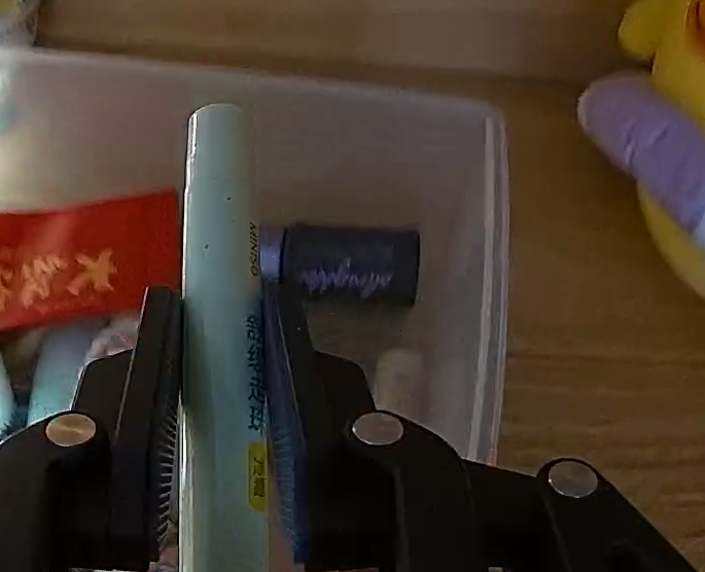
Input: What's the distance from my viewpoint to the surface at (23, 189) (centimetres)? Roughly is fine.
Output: It's about 23 cm away.
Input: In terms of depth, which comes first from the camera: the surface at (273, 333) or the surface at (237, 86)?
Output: The surface at (273, 333), it seems.
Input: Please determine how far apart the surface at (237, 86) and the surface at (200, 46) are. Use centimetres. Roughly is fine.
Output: My estimate is 15 cm.
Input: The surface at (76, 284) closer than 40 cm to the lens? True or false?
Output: true
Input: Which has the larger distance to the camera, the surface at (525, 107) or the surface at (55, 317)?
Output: That's the surface at (525, 107).
